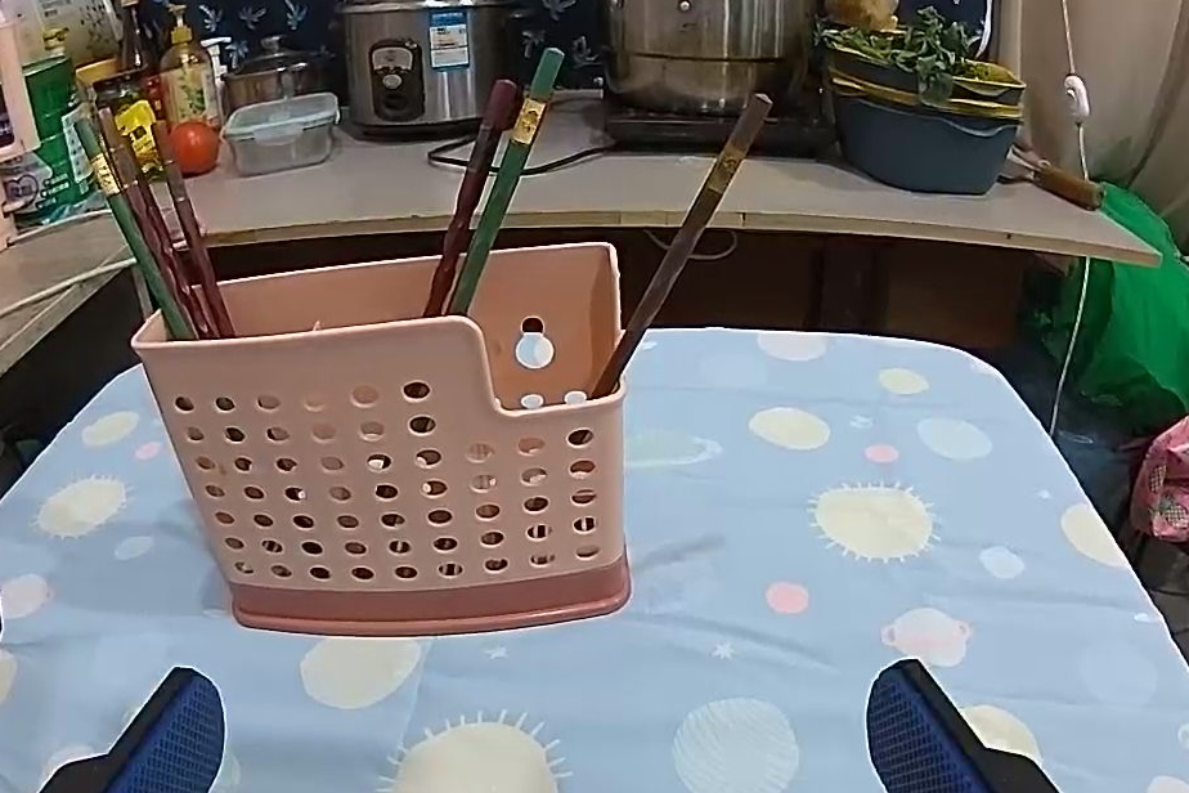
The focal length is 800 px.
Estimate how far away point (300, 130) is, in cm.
88.2
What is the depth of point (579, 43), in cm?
117.0
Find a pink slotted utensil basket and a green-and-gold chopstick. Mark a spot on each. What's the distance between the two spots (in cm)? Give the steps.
Pink slotted utensil basket: pixel (386, 469), depth ≈ 29.6 cm
Green-and-gold chopstick: pixel (750, 121), depth ≈ 25.1 cm
Offset in the image plane ≈ 17.7 cm
Depth offset = 29.6 - 25.1 = 4.5 cm
Distance = √(offset in the image plane² + depth offset²) = √(17.7² + 4.5²) = 18.3 cm
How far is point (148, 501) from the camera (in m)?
0.432
